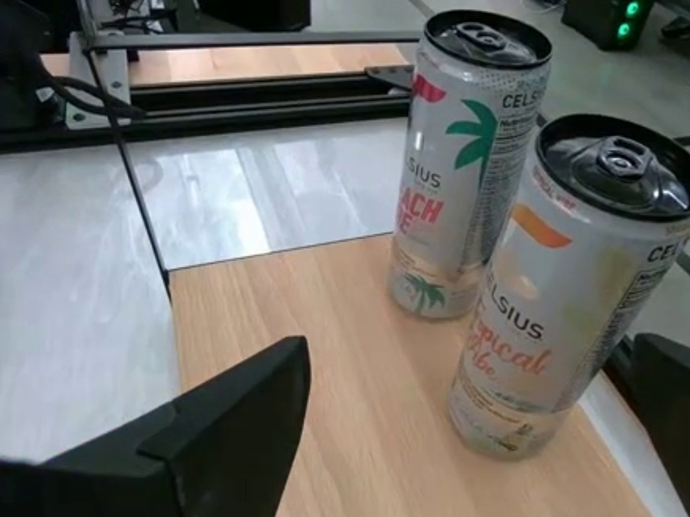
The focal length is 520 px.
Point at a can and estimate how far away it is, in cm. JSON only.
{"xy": [611, 196], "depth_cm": 15.2}
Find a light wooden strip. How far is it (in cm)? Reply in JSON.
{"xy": [398, 500], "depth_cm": 23.5}
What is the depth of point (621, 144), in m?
0.17
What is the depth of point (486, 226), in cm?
26.9
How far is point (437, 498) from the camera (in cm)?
23.8
